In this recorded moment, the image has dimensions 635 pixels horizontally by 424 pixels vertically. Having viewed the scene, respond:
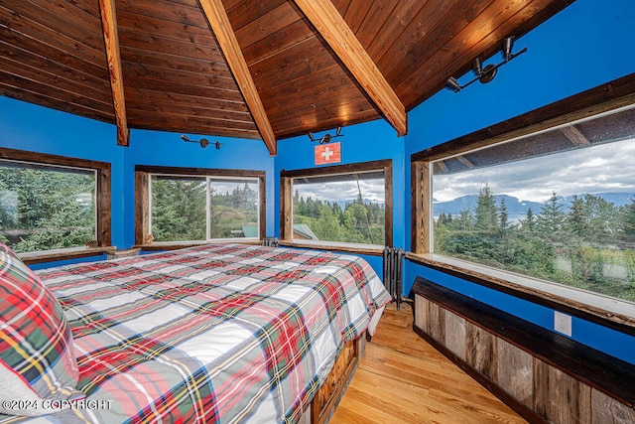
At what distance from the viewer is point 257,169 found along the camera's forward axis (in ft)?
13.7

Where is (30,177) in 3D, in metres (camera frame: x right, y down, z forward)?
(-3.49, -0.42, 2.89)

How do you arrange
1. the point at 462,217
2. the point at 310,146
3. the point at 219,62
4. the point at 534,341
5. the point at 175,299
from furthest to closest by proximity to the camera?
the point at 310,146 → the point at 219,62 → the point at 462,217 → the point at 534,341 → the point at 175,299

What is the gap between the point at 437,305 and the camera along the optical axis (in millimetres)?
2150

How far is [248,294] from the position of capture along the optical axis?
1.20 m

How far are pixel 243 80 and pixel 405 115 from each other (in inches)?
85.1

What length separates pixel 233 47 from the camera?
2.79 m

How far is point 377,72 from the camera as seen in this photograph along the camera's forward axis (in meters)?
2.67

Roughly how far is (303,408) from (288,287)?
0.53 m

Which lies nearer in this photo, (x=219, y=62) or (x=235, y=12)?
(x=235, y=12)

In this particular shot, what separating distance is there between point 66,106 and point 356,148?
3796 millimetres

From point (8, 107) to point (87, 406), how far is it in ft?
13.1

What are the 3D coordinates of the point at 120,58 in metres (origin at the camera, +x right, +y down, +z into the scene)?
(-2.38, -1.86, 2.88)

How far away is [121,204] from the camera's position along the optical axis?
360 centimetres

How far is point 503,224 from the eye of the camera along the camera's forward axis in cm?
208

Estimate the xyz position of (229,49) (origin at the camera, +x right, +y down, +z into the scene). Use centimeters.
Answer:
(-102, -189, 276)

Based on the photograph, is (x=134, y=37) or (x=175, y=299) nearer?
(x=175, y=299)

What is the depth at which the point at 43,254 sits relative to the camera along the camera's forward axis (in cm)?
288

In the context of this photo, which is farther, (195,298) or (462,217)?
(462,217)

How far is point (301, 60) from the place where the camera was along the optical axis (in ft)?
9.47

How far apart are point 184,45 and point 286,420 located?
3.68 m

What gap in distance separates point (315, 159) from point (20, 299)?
3483mm

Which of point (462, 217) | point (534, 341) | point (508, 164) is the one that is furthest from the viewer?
point (462, 217)
